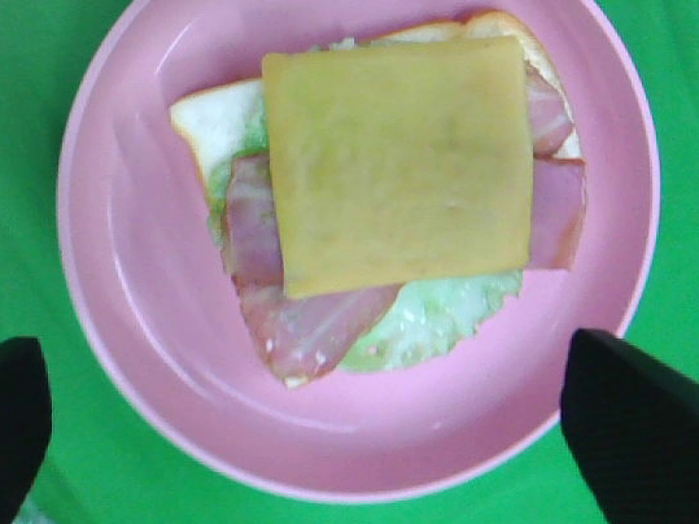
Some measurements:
which direction should the robot hand go, and how much, to face the sandwich straight on
a. right 30 millimeters, then up 8 millimeters b. left 30 millimeters, then up 8 millimeters
-> a.
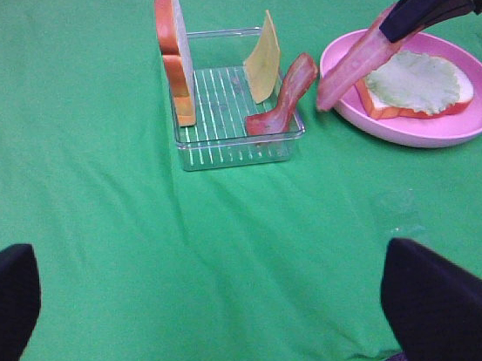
which direction should the robot hand go, and how much, to face the bacon at (373, 50) straight on
a. right 170 millimeters, then up 19 millimeters b. left 170 millimeters, then up 19 millimeters
-> a.
